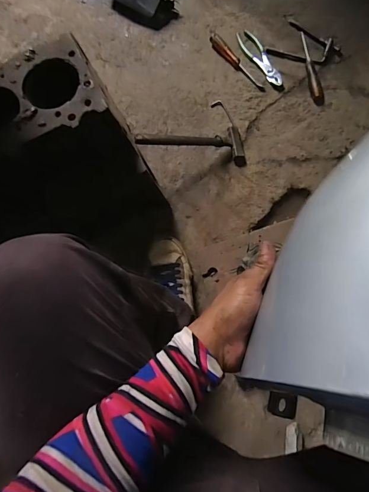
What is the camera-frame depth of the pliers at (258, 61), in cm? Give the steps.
Edges: (238, 33), (283, 90)
Real size across the view ≈ 19.6 cm
Size in the image = √((283 - 238)² + (90 - 33)²) = 73 px
Focal length ≈ 350 px
Distance from the camera = focal length · real size / size in the image = 350 · 19.6 / 73 = 94.0 cm
